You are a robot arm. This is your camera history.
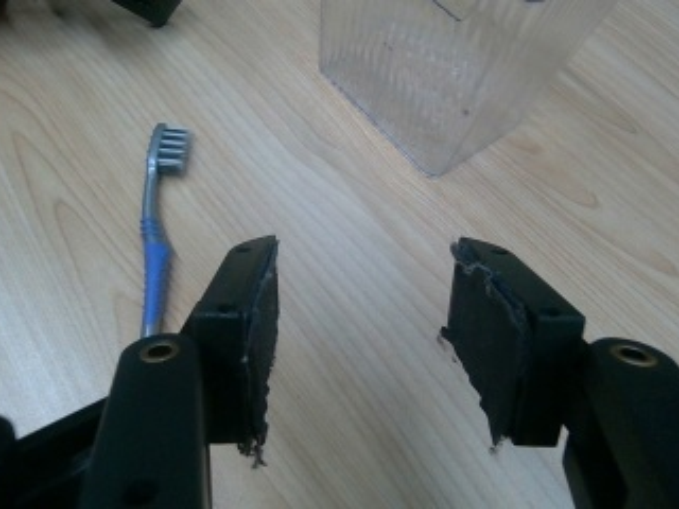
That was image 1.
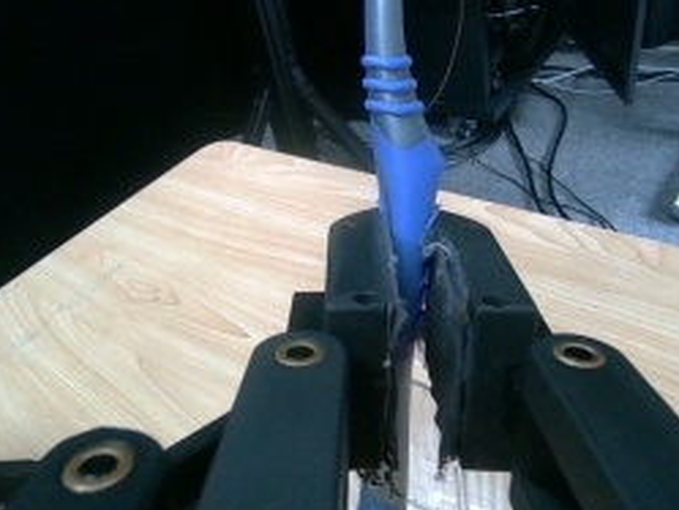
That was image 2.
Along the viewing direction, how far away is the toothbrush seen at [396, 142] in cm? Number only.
9.6

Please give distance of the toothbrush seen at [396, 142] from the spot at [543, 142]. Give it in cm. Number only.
166.5

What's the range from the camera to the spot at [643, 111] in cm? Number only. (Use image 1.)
28.7

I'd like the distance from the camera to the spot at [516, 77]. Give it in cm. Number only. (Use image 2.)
167.0

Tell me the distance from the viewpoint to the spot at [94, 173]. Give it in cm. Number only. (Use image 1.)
22.2

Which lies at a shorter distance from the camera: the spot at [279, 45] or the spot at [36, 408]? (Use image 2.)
spot at [36, 408]

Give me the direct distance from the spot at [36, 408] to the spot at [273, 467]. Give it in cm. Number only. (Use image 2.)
38.8

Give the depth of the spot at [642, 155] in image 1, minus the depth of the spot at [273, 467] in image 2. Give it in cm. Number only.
21.5

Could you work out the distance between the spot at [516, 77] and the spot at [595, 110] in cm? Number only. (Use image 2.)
26.4

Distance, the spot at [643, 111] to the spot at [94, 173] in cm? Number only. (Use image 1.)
31.7

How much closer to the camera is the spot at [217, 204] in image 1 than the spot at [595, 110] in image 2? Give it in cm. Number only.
149.3

